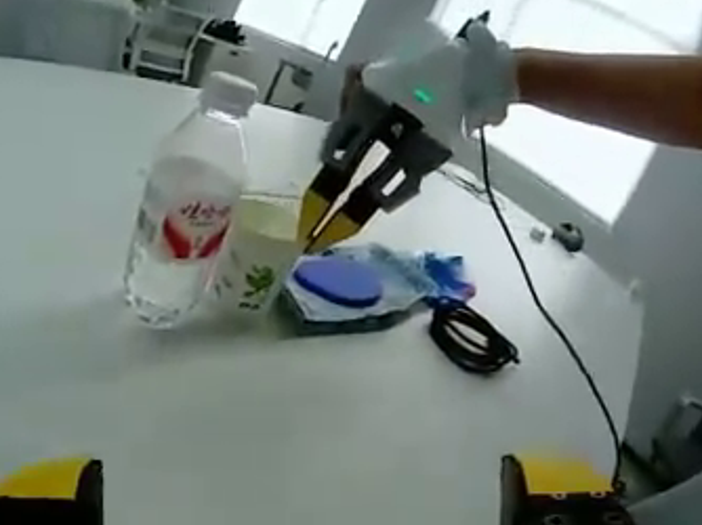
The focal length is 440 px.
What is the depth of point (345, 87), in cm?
29.9
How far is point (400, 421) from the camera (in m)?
0.322
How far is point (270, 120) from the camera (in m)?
1.070
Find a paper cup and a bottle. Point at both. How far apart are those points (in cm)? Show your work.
Paper cup: pixel (259, 253), depth ≈ 31.3 cm
Bottle: pixel (198, 173), depth ≈ 24.8 cm
Gap across the image ≈ 5.3 cm
Depth gap = 31.3 − 24.8 = 6.5 cm
Distance = √(gap across the image² + depth gap²) = √(5.3² + 6.5²) = 8.4 cm
